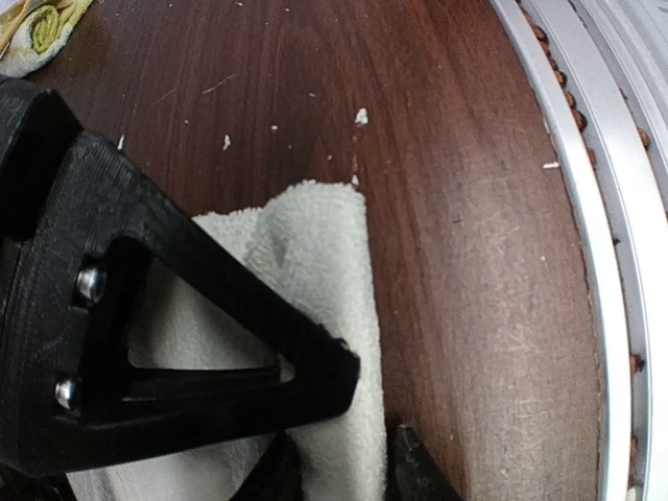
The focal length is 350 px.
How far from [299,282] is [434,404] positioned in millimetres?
55

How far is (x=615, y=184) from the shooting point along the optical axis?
9.7 cm

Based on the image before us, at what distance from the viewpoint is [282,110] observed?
4.93 inches

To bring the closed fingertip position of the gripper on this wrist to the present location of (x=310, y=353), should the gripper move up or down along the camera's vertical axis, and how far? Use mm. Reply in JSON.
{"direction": "up", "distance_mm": 32}

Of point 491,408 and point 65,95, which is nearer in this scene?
point 491,408

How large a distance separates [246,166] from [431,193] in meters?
0.067

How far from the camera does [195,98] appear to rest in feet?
0.445

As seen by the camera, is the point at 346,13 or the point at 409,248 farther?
the point at 346,13

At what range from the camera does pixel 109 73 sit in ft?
0.513

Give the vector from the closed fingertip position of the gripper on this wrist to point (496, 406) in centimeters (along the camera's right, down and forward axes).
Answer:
(4.6, -0.9, 0.1)

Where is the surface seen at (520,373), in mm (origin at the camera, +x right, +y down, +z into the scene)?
(54, 34, 94)

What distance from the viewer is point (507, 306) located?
0.099 metres

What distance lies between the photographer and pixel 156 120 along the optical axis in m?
0.138

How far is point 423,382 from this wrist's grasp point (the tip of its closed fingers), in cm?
2.9

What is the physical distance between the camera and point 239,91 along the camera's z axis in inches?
5.17

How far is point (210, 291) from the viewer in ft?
0.205

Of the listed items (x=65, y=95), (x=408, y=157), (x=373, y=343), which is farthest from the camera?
(x=65, y=95)

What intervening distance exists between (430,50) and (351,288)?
0.101 metres

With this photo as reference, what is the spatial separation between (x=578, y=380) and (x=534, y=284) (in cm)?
3.5

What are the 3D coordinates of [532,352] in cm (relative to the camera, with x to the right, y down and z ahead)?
(5.8, 2.8, 9.5)

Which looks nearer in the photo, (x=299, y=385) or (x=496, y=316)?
(x=299, y=385)

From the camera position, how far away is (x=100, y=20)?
6.98 inches

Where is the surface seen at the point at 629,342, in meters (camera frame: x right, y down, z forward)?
(0.096, 0.028, 0.089)

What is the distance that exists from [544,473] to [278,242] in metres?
0.111

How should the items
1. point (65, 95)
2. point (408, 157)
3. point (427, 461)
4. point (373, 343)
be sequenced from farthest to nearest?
point (65, 95)
point (408, 157)
point (373, 343)
point (427, 461)

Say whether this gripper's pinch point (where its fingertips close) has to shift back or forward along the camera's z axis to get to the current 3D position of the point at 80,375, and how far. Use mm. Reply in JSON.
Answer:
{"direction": "back", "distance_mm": 43}
